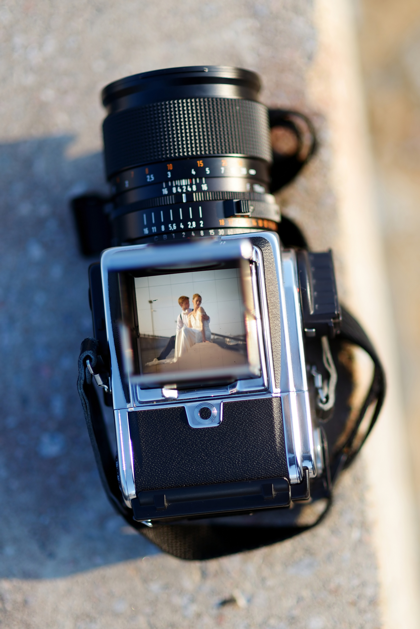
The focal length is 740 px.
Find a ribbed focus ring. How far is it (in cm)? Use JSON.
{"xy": [186, 132], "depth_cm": 36.7}
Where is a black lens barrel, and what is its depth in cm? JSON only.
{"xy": [186, 150], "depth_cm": 36.8}
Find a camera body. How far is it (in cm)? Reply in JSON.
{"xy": [226, 400], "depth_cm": 34.2}
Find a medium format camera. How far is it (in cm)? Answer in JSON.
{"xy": [203, 309], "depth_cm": 33.5}
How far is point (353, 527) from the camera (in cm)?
43.5
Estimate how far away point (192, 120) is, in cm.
36.8
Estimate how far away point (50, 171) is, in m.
0.46
